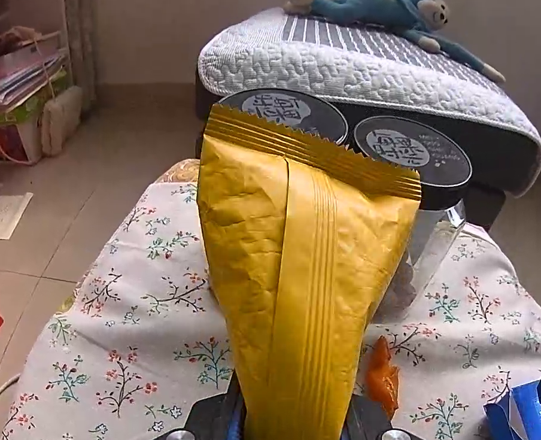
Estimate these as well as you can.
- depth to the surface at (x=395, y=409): 233 mm
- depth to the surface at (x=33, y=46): 778 mm
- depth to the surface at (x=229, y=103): 246 mm
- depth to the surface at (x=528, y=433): 197 mm
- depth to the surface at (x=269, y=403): 77 mm
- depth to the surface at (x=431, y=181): 218 mm
